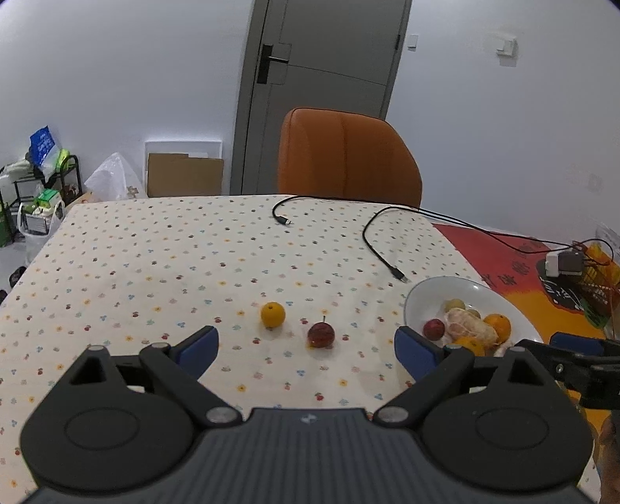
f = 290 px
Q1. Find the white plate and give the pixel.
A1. (425, 296)

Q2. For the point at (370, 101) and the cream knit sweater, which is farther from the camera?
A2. I can't answer that: there isn't a cream knit sweater in the photo.

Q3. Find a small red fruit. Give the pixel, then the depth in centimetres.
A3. (321, 334), 27.0 cm

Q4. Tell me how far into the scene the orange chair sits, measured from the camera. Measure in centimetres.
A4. 72.8 cm.

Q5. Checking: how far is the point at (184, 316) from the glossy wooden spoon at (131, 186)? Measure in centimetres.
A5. I don't see a glossy wooden spoon.

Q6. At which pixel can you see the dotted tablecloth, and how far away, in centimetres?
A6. (153, 265), 32.5 cm

